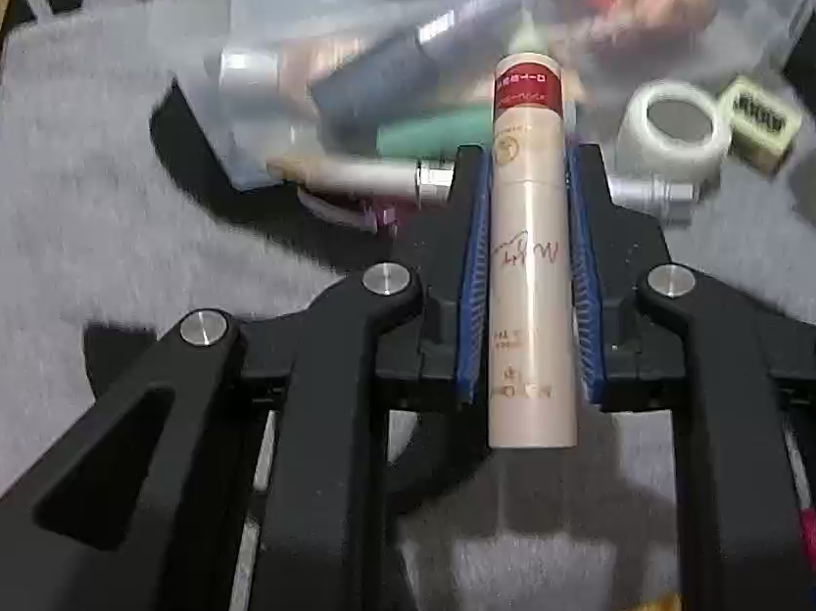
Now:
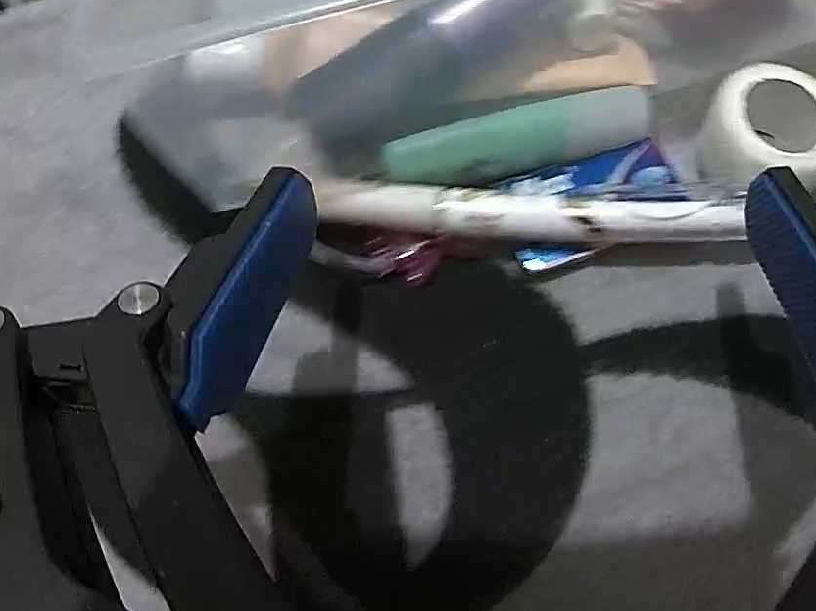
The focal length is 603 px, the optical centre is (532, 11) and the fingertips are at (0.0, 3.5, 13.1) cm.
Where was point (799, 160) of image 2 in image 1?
[688, 156]
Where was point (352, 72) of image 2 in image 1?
[353, 74]
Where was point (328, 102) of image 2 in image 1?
[335, 96]
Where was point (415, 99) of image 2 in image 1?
[402, 96]
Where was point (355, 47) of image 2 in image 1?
[353, 56]
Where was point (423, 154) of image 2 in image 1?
[405, 141]
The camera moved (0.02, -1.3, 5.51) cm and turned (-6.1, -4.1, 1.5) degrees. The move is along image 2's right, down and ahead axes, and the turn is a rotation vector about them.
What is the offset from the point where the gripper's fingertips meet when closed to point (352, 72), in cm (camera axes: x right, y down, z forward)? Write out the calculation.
In image 1: (353, 74)
Lens distortion: small
With the camera's turn undone = (353, 74) rotated by (6.1, 4.1, -1.5) degrees = (401, 13)
Shift in y = 13 - 72 = -59 px
Pixels from centre = 13 - 11 = 2 px
Depth = (focal length * move down - pixels from centre * move ahead) / shift = (603 * (-1.3) - 2 * 5.51) / (-59) = (-783.9 - 11.02) / (-59) = -794.92 / (-59) = 13.5 cm
Right of the camera ~ -4.2 cm
Down from the camera ~ 1.4 cm
Offset = (right, down, depth) - fingertips = (-4.2, 1.4, 13.5) - (0.0, 3.5, 13.1) = (-4.2, -2.1, 0.4) cm
If I closed now, would that point be between the fingertips? no
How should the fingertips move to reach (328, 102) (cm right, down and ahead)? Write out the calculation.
In image 1: (335, 96)
Lens distortion: small
With the camera's turn undone = (335, 96) rotated by (6.1, 4.1, -1.5) degrees = (385, 35)
Shift in y = 35 - 102 = -67 px
Pixels from centre = 35 - 11 = 24 px
Depth = (focal length * move down - pixels from centre * move ahead) / shift = (603 * (-1.3) - 24 * 5.51) / (-67) = (-783.9 - 132.24) / (-67) = -916.14 / (-67) = 13.7 cm
Right of the camera ~ -4.9 cm
Down from the camera ~ 2.2 cm
Offset = (right, down, depth) - fingertips = (-4.9, 2.2, 13.7) - (0.0, 3.5, 13.1) = (-4.9, -1.3, 0.6) cm
If I closed now, would that point be between the fingertips? maybe
